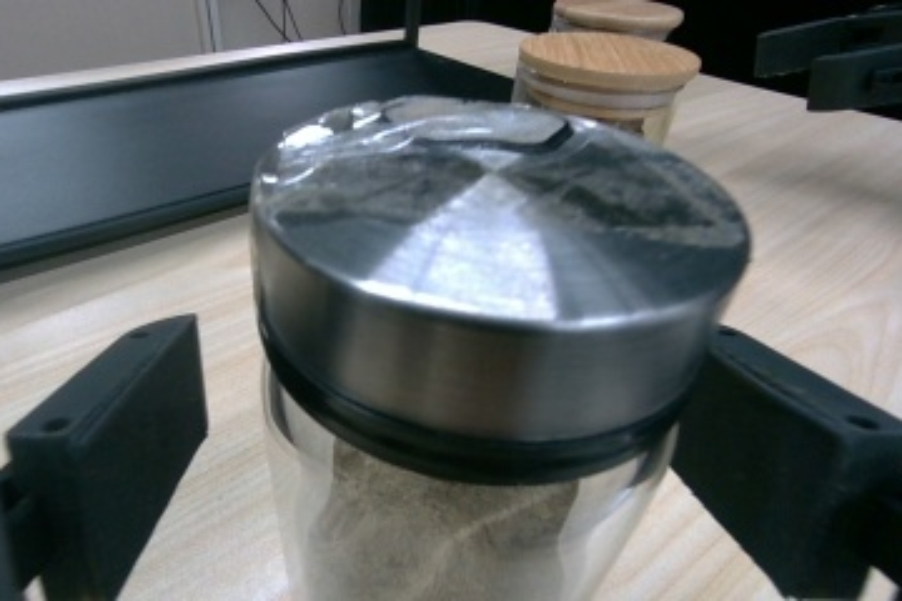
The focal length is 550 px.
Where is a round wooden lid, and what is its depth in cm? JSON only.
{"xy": [607, 61], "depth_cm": 19.3}
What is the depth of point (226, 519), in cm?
13.3
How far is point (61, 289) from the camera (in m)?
0.20
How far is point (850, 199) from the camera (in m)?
0.31
